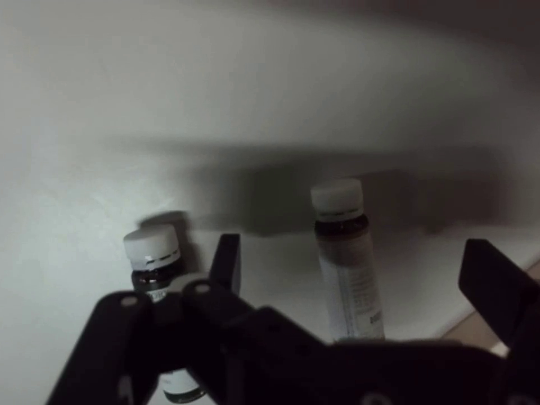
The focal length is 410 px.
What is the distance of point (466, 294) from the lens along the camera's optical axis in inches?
6.13

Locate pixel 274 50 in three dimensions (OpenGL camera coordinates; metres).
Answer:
(0.002, 0.064, -0.175)

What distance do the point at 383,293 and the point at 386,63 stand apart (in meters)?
0.108

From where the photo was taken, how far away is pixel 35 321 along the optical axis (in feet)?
0.645

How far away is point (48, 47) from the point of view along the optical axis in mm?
171

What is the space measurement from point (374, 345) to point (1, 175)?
171mm

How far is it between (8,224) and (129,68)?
0.291 ft

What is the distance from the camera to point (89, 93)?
6.90 inches

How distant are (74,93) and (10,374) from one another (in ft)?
0.459

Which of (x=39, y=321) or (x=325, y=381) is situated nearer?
(x=325, y=381)

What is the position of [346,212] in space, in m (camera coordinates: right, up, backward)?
(0.032, -0.004, -0.173)

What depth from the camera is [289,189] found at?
18.8 cm

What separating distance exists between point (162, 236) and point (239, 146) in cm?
5.1

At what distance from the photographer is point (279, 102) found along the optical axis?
0.588 feet

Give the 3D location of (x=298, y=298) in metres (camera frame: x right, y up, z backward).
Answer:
(0.014, -0.047, -0.200)

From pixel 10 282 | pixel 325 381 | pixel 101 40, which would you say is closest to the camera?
pixel 325 381

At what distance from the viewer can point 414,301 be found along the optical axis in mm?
203

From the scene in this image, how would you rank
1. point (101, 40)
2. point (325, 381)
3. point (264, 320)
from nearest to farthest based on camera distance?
point (325, 381), point (264, 320), point (101, 40)

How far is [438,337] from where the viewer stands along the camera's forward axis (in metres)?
0.208

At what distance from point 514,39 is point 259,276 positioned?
0.155m

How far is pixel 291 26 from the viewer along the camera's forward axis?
17.3cm

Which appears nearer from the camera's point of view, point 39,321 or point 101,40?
point 101,40
